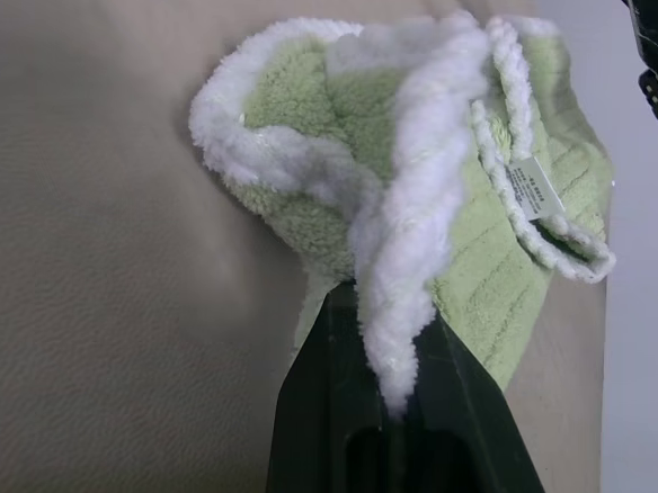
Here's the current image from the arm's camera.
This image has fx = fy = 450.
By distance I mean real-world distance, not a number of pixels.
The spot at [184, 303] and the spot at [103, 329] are 1.5 centimeters apart.
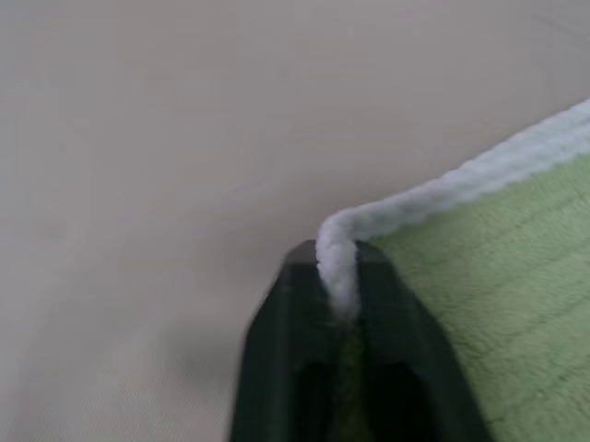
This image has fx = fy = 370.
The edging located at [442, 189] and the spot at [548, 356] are 4.6 centimeters apart.
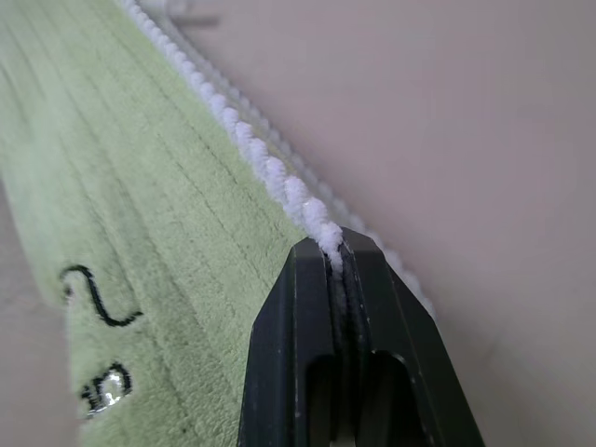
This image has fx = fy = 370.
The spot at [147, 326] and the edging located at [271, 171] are 5.3 centimeters apart.
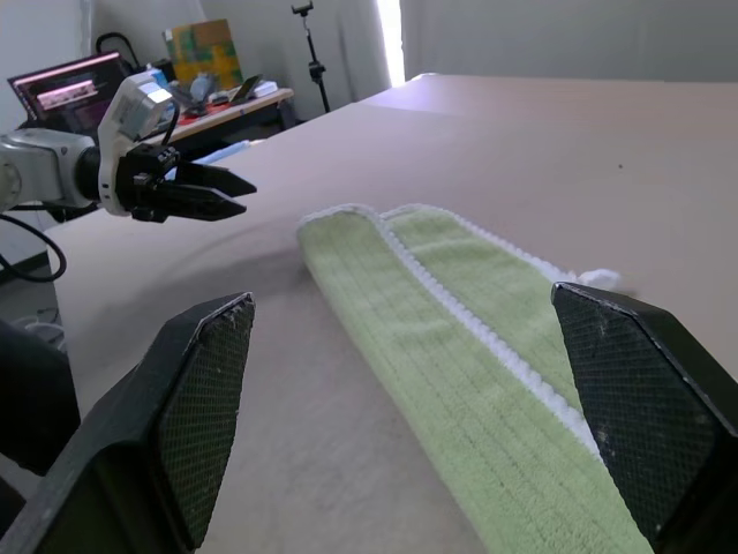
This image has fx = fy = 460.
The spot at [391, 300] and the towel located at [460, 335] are 6.3 centimeters apart.
